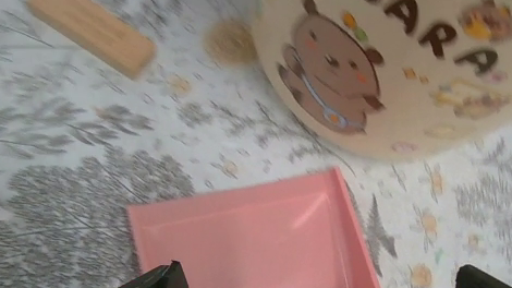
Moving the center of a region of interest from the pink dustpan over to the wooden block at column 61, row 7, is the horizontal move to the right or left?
Left.
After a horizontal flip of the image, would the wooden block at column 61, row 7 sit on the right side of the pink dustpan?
Yes.
